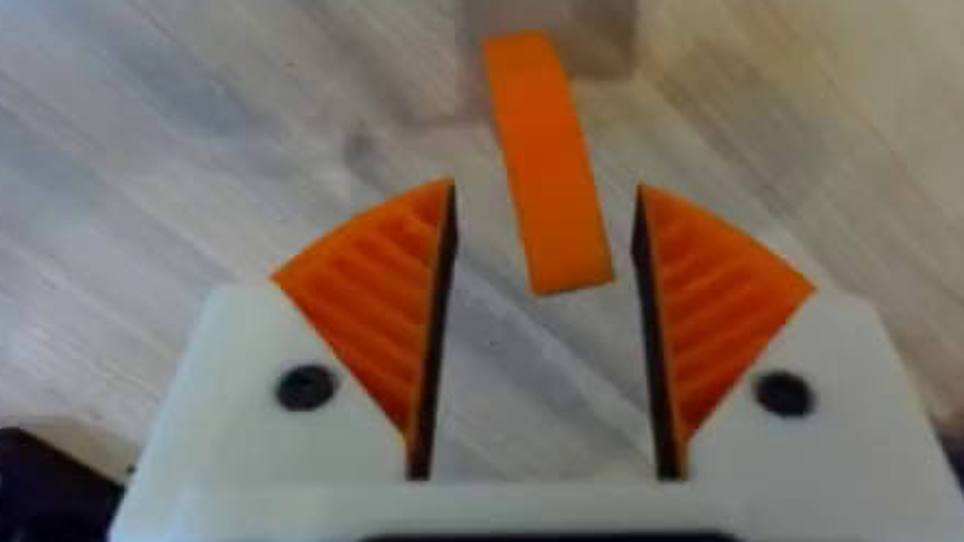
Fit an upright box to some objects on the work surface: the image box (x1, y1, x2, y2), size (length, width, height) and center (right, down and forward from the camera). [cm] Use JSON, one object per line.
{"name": "orange rectangular block", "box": [483, 33, 614, 294], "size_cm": [4.2, 1.9, 8.9], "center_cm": [1.4, -3.7, 21.1]}

